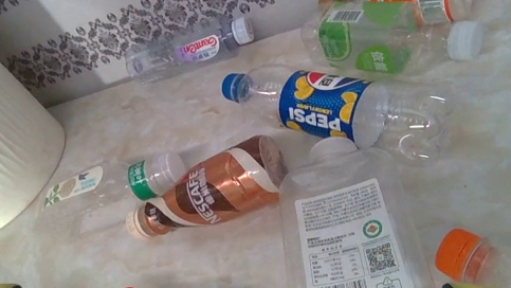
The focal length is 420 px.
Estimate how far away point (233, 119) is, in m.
0.479
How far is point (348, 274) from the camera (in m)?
0.253
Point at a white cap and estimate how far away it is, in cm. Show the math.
Pixel: (467, 34)
Edge pixels: (466, 21), (466, 59)
Span in pixels = 59 - 21 = 38 px
Physical span ≈ 3.1 cm
Depth = focal length · physical span / span in pixels = 420 · 3.1 / 38 = 34.3 cm
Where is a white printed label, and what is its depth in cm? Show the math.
Pixel: (353, 265)
Edge pixels: (303, 262), (395, 236)
Span in pixels = √((395 - 303)² + (262 - 236)²) = 96 px
Physical span ≈ 5.9 cm
Depth = focal length · physical span / span in pixels = 420 · 5.9 / 96 = 25.8 cm
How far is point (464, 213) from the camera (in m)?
0.294
